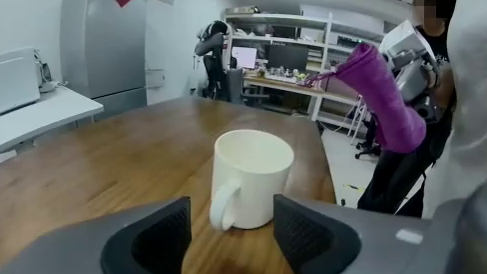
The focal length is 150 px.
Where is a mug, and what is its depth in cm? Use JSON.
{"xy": [249, 177], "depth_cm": 12.7}
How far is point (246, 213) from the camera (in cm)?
14.3
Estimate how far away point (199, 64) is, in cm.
251.8
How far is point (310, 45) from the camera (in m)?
2.348
